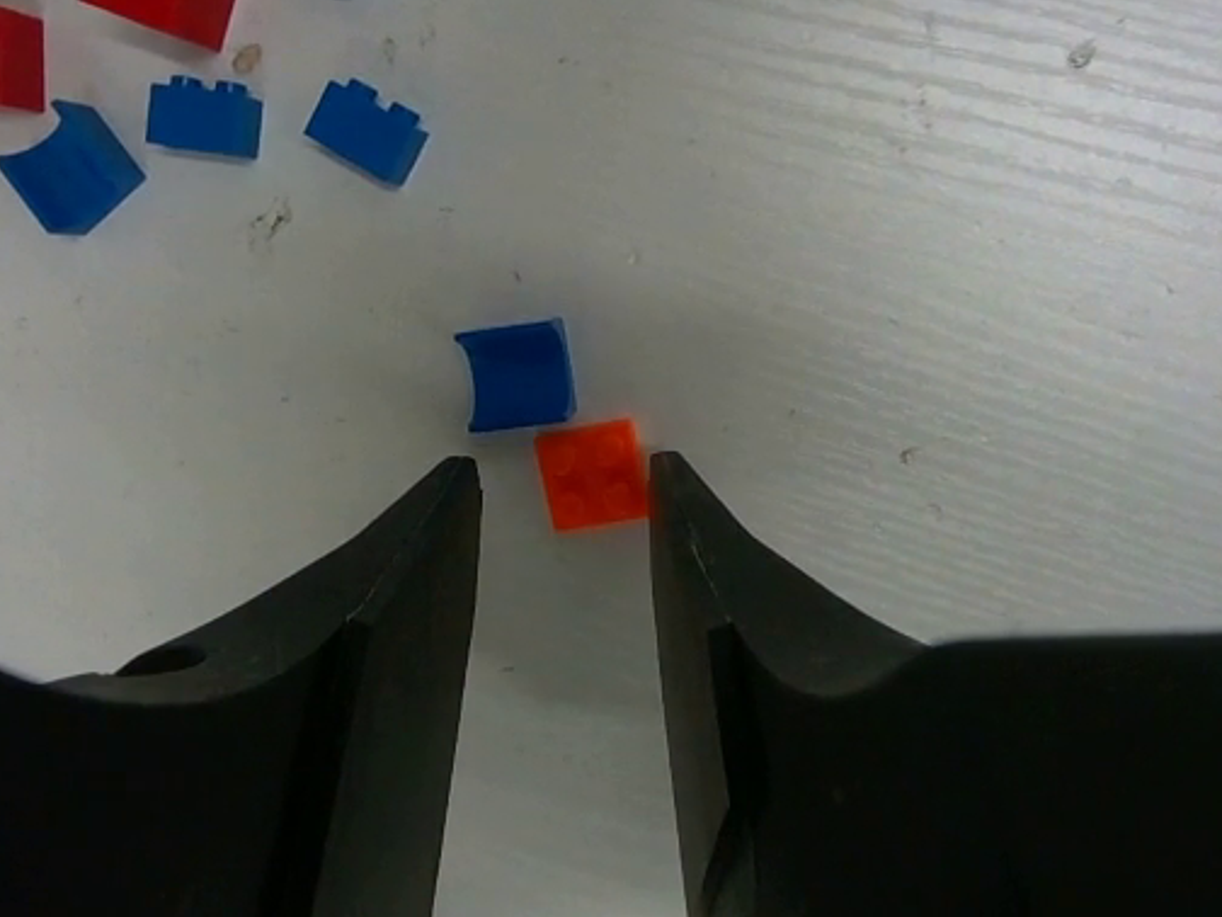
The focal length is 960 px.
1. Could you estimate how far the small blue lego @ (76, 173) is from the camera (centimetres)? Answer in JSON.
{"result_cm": 15.7}
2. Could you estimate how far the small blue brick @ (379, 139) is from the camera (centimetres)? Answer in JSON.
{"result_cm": 14.8}
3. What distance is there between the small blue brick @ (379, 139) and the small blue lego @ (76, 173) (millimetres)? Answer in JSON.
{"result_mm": 53}
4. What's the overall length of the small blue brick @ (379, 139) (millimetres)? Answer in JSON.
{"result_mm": 17}
